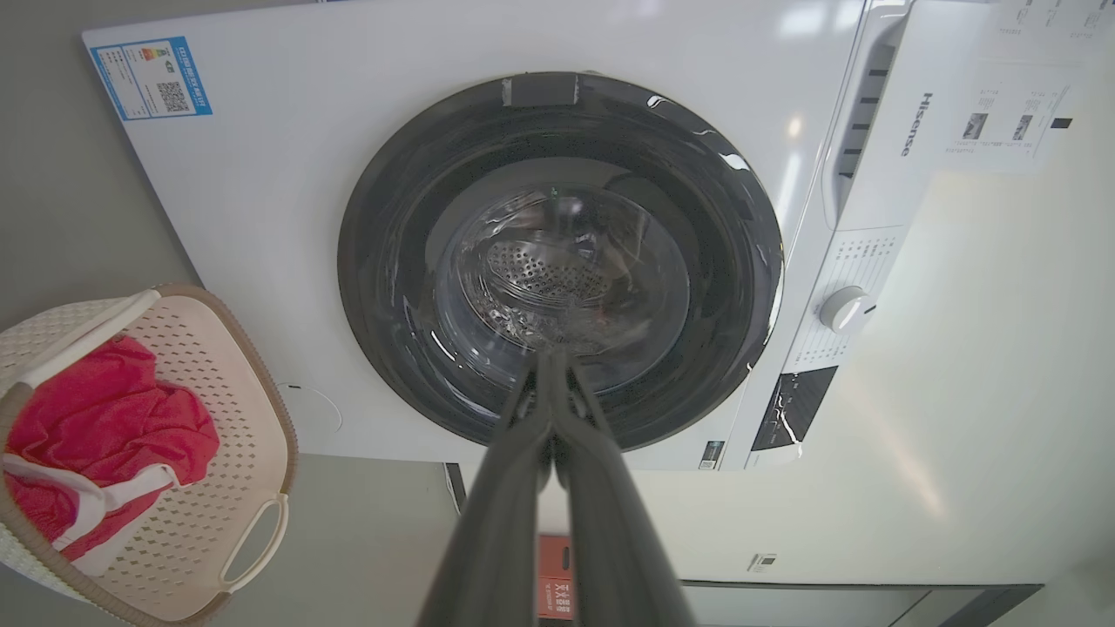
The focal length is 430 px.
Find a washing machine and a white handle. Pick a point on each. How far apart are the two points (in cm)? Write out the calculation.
Washing machine: pixel (474, 181), depth ~ 45.0 cm
White handle: pixel (230, 586), depth ~ 43.7 cm
Gap across the image ~ 50.3 cm
Depth gap = 45.0 - 43.7 = 1.3 cm
Straight-line distance = sqrt(gap across the image**2 + depth gap**2) = sqrt(50.3**2 + 1.3**2) = 50.3 cm
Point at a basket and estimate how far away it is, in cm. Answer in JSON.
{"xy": [164, 586], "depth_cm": 41.6}
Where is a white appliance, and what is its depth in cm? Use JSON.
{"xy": [265, 97], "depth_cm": 42.4}
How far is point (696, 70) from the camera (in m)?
0.392
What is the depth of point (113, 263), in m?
0.467
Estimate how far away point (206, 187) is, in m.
0.479
